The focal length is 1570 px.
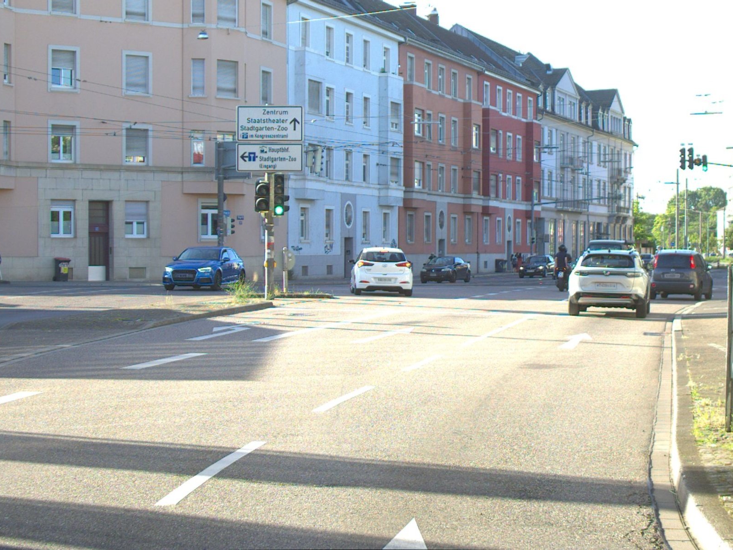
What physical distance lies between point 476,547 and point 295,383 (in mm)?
9010

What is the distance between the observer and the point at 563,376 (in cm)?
1854

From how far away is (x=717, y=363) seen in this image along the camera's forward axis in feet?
63.1

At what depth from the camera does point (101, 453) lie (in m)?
11.4

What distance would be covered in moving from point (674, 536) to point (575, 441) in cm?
404

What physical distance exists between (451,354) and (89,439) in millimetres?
10206

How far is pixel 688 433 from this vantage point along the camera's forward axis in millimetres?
12501

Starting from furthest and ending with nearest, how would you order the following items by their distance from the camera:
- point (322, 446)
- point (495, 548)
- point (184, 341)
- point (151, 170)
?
point (151, 170), point (184, 341), point (322, 446), point (495, 548)

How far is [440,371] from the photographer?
18.9 metres

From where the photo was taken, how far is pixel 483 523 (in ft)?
28.1

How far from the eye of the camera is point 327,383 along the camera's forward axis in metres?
17.0

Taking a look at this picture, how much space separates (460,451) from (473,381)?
603 cm

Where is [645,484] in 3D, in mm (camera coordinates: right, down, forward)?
(1793, 1336, 10099)

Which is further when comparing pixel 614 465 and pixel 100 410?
pixel 100 410

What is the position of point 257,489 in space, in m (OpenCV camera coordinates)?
(-0.68, 1.34, 9.85)

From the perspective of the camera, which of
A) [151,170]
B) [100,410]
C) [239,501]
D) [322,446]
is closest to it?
[239,501]

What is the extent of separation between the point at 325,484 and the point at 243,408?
15.0ft

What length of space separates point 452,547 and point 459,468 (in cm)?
276

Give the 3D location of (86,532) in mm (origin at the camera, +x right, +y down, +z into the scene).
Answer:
(-1467, 1343, 8227)

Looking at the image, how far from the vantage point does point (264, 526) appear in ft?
27.7

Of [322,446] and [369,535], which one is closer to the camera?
[369,535]

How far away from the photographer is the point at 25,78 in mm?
69125

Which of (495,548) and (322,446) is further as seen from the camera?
(322,446)
